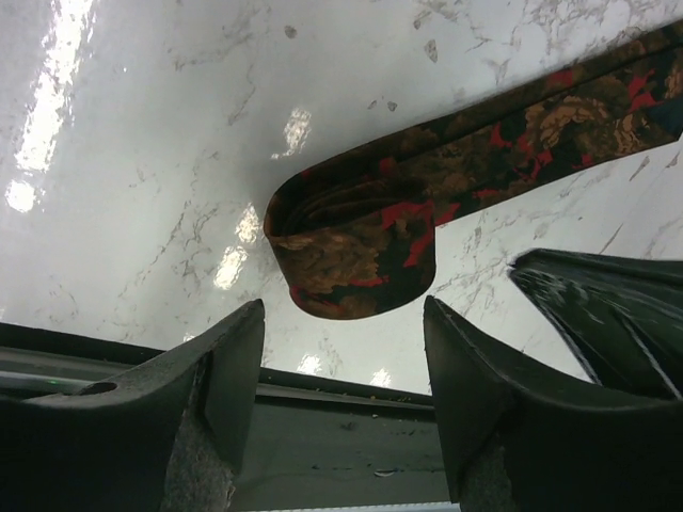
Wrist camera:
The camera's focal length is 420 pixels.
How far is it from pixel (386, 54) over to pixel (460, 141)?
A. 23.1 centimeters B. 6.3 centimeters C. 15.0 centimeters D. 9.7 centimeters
B
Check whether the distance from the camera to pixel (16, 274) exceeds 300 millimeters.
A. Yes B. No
B
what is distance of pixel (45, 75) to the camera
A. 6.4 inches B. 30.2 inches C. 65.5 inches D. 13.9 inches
A
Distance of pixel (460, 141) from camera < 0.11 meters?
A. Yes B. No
B
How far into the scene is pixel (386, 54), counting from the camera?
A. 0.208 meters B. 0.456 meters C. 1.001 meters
A
